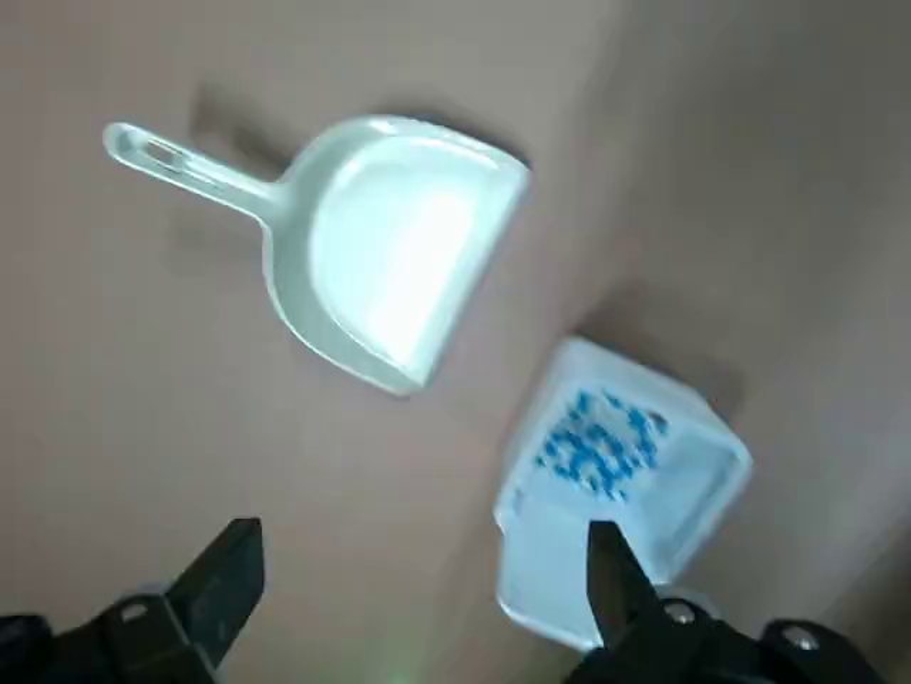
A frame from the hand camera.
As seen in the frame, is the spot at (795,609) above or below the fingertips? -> The spot at (795,609) appears below the fingertips in the frame.
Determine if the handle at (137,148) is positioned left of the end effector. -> Yep
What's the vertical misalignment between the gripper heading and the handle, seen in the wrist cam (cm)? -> Looks like 17.4 centimetres up.
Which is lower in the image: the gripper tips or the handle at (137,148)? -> In the image, the gripper tips appear lower than the handle at (137,148).
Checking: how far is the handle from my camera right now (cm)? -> Approximately 43.6 centimetres.
